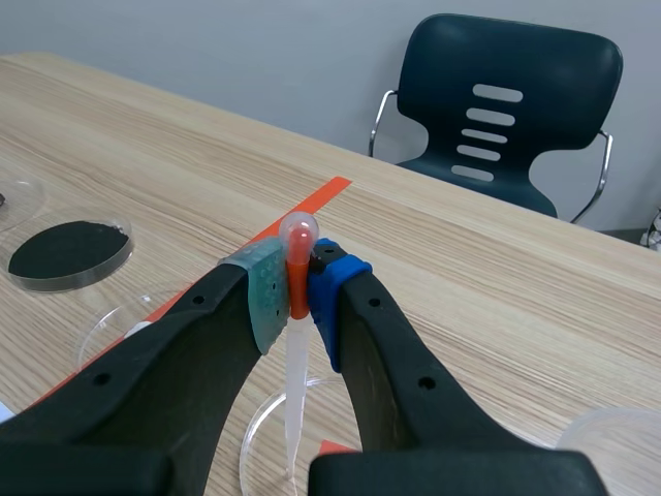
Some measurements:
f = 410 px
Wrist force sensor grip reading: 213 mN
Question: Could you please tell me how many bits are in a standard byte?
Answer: Eight bits.

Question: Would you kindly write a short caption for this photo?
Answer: A gripper holds a plastic pipette above a wooden table with clear dishes, with a dark chair behind it.

Question: What depth would a depth sensor at the camera report for pixel (400,58)? Give it in inches. Round it. Answer in JSON.
Answer: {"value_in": 38}

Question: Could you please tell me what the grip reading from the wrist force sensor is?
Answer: The wrist force sensor's grip reading is 213 mN.

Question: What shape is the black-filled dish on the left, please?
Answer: Round, like a shallow disc.

Question: Check whether the distance from the camera to pixel (473,277) exceeds 20 inches. Answer in JSON.
Answer: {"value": false}

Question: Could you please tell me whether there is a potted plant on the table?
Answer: No, there is no potted plant on the table.

